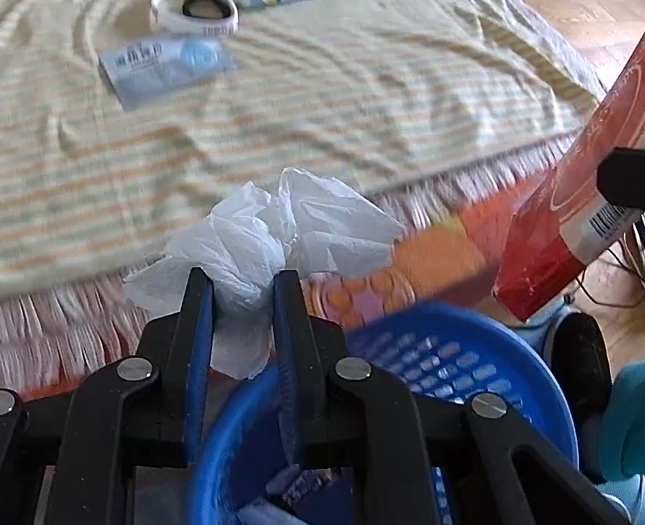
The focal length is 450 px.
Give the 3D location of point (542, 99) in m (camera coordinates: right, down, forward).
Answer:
(0.194, -0.126, 0.334)

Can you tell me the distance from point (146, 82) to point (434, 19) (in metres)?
0.254

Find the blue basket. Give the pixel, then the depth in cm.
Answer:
[492, 365], 30.9 cm

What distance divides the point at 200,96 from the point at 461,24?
0.836ft

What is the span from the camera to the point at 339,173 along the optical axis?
0.248m

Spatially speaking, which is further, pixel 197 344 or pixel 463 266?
pixel 463 266

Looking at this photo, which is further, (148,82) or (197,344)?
(148,82)

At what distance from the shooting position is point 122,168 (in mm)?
215

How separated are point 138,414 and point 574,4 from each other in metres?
1.642

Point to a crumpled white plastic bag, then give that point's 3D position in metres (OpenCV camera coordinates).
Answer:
(275, 231), at (-0.013, -0.009, 0.127)

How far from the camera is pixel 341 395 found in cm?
8.1

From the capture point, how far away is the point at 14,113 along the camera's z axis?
0.211m

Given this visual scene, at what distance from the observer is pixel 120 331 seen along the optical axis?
0.190m

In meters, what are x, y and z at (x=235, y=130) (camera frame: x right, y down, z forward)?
(-0.048, -0.074, 0.241)

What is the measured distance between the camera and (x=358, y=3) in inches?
12.89

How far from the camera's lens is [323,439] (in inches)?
2.90

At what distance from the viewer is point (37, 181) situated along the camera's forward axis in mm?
199

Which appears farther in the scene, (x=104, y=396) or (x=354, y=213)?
(x=354, y=213)

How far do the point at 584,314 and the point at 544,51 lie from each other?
1.282ft
